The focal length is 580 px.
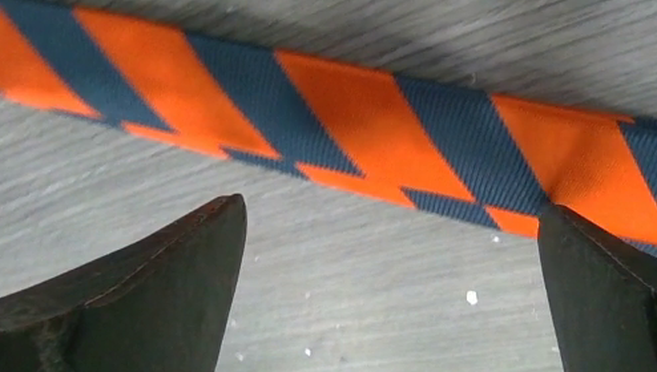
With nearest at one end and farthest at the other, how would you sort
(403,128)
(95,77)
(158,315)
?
(158,315) → (403,128) → (95,77)

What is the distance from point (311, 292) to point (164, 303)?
0.115 metres

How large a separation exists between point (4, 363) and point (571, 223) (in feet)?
0.339

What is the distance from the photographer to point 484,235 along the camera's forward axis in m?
0.176

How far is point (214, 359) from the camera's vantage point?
0.445 ft

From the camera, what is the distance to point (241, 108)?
16.5cm

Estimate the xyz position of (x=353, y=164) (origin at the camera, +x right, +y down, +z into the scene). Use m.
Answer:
(0.007, -0.006, 0.164)

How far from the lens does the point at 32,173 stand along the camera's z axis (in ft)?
0.730

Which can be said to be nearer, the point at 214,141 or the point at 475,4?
the point at 475,4

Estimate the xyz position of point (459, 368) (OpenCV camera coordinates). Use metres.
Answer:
(0.051, 0.071, 0.222)

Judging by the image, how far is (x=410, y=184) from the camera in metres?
0.162

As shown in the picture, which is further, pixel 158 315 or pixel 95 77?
pixel 95 77

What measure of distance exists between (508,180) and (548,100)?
0.079 feet

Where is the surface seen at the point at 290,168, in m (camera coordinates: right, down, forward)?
(-0.011, -0.006, 0.173)

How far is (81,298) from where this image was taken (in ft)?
0.296

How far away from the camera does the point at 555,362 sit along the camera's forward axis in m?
0.203

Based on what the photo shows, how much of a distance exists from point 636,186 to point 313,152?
3.46 inches

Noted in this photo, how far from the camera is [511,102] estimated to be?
0.467 feet

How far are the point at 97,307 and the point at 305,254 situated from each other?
0.123 metres

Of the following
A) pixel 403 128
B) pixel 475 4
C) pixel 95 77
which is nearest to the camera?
pixel 475 4

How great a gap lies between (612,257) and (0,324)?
93mm

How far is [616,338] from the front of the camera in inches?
3.71

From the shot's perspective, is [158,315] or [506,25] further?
[506,25]
